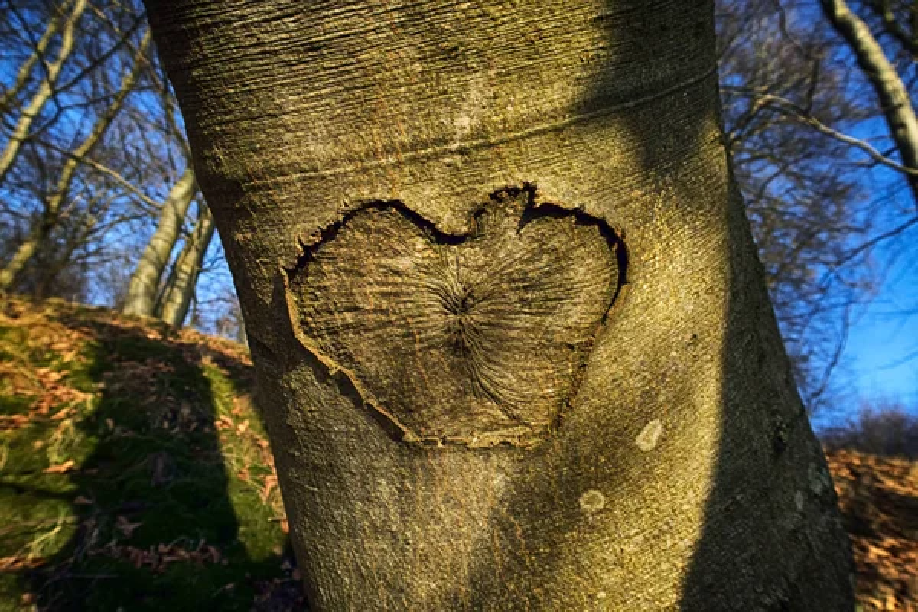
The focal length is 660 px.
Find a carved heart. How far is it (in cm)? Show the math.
Position in the image: (459, 315)
Edge pixels: (291, 315), (606, 309)
Apparent size = √((606 - 291)² + (315 - 309)²) = 315 px
Real size ≈ 25.0 cm
Distance = focal length × real size / apparent size = 660 × 25.0 / 315 = 52.4 cm
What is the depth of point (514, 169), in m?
0.51
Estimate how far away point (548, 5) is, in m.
0.50
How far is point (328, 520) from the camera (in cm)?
55.6
